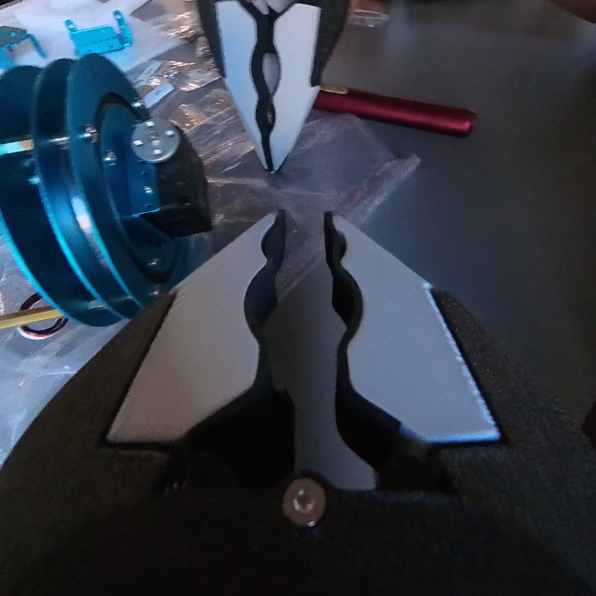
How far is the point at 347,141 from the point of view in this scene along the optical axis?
27.3 cm

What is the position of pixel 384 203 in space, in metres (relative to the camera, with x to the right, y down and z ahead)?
(0.057, -0.062, 0.241)

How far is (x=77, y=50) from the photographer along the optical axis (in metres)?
0.37

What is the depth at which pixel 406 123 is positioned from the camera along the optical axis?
0.878 ft

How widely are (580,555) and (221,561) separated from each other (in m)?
0.05

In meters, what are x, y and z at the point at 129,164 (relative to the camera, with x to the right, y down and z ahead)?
(-0.072, -0.059, 0.164)

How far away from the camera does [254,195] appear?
0.841 feet

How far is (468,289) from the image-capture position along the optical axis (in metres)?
0.21

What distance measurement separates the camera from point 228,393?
0.07 metres

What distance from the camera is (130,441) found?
0.07 metres

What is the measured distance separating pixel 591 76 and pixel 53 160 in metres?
0.37

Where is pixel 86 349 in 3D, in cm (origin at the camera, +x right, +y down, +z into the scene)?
(-11.1, 2.6, 21.3)

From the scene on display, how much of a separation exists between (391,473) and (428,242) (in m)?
0.18

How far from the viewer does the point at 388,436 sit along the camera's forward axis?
0.07 meters

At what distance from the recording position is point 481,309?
0.20 meters

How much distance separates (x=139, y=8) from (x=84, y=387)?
0.53 meters

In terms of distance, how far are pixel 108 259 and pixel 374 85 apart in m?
0.27

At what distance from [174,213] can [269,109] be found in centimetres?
13.3
